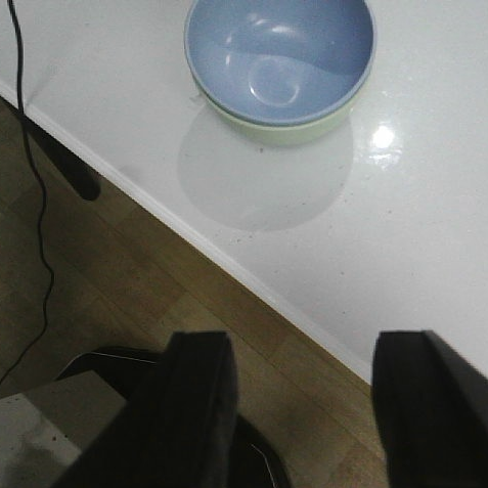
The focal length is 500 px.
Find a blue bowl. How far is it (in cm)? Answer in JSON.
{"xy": [277, 56], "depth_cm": 42.9}
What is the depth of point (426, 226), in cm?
37.9
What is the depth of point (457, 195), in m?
0.388
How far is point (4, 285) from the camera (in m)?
1.189
